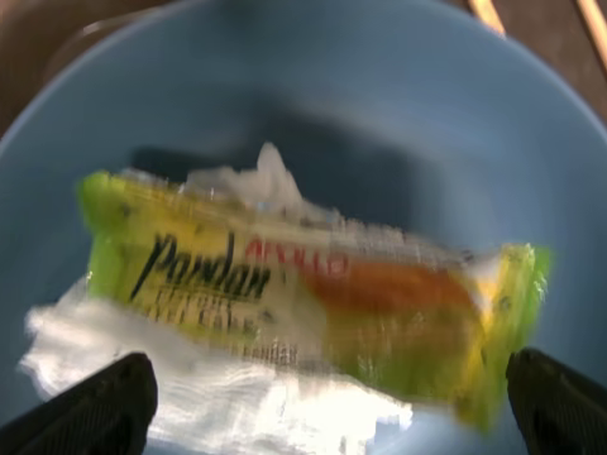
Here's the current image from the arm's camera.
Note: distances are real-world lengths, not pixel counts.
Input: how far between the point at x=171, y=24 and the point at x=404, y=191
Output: ~9.5 centimeters
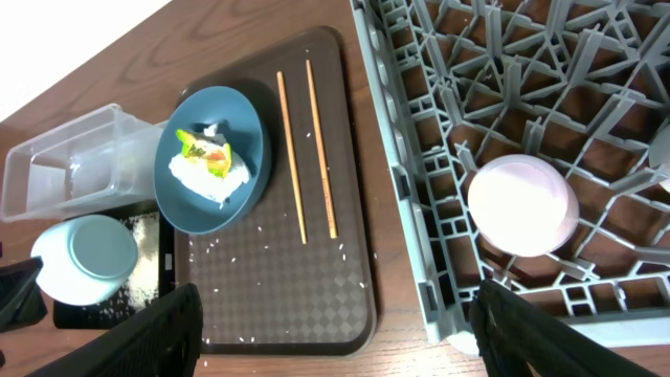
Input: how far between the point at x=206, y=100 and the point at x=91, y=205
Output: ~25.4 centimeters
